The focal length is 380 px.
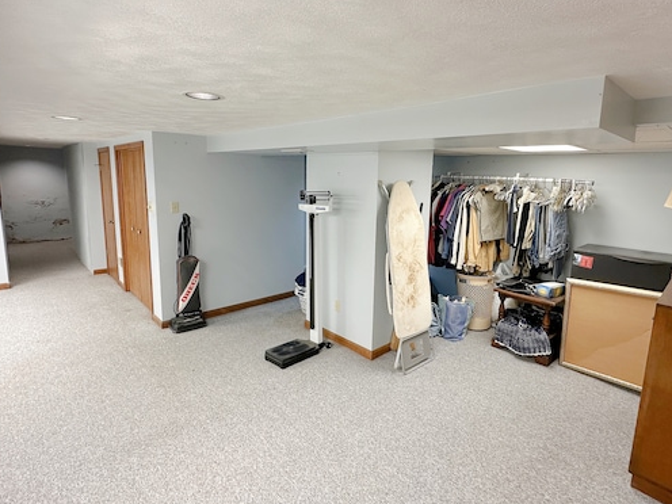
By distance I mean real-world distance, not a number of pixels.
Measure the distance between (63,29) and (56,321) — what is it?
4094 mm

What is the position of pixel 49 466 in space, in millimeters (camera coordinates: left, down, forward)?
(1549, 1163, 2307)

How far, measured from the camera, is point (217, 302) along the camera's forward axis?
14.8 ft

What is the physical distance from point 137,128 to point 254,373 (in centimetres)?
238

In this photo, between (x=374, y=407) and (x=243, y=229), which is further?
(x=243, y=229)

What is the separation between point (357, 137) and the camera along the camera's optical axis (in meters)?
2.33

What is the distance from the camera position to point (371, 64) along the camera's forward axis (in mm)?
1286

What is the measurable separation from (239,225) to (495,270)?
2.96 m

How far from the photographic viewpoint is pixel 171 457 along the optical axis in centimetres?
234

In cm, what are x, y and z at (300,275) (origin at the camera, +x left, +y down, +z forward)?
(42, 28, 474)

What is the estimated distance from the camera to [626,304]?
9.28ft

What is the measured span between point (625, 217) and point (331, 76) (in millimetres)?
3188

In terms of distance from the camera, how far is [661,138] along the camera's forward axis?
6.97 ft

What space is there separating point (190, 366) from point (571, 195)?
3.66m

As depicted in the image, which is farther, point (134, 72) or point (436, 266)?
point (436, 266)

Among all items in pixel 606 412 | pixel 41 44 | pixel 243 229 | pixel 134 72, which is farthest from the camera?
pixel 243 229

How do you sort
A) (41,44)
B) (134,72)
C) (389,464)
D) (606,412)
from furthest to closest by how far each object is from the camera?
(606,412)
(389,464)
(134,72)
(41,44)

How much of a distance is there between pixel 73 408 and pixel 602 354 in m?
3.96

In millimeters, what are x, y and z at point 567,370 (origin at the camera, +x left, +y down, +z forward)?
(-2004, 1018, 3178)

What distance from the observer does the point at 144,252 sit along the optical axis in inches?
178

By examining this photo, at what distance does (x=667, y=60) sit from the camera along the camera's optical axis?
109cm

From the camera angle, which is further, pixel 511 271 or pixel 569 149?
pixel 511 271

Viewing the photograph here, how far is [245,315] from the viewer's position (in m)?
4.55
